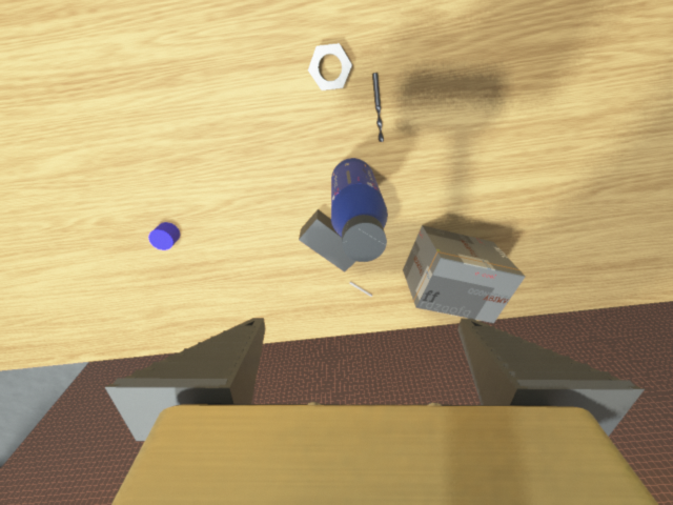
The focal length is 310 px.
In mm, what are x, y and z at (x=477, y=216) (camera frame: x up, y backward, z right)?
(41, -352, 161)

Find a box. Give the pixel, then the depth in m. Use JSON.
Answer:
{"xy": [460, 275], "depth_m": 0.304}

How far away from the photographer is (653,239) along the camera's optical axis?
0.371m

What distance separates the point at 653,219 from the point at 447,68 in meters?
0.305

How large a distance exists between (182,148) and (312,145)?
0.429 ft

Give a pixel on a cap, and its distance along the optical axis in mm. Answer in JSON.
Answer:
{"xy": [164, 236], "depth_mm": 337}

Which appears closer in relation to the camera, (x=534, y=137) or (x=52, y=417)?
(x=534, y=137)

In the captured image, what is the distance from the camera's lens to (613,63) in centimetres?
27.8

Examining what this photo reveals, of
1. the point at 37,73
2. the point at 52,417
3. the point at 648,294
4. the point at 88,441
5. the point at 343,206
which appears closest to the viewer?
the point at 343,206

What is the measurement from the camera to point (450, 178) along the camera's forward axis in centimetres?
32.9

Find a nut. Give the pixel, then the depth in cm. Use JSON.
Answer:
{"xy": [314, 66], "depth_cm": 26.1}

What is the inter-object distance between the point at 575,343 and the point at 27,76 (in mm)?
1007

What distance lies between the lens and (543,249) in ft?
1.233

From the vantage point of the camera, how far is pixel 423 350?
75.3 centimetres

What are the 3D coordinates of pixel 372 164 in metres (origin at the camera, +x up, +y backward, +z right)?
(0.091, -0.321, 0.038)

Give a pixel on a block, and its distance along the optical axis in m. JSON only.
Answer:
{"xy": [325, 240], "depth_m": 0.333}

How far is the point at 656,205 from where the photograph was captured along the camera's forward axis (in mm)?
348

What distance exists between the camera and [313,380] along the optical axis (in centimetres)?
72.1

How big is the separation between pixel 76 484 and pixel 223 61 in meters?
0.794

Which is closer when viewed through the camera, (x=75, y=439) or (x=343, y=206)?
(x=343, y=206)

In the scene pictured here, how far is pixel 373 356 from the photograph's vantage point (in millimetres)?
759

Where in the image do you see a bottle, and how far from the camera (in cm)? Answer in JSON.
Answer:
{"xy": [358, 210], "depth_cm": 21.8}
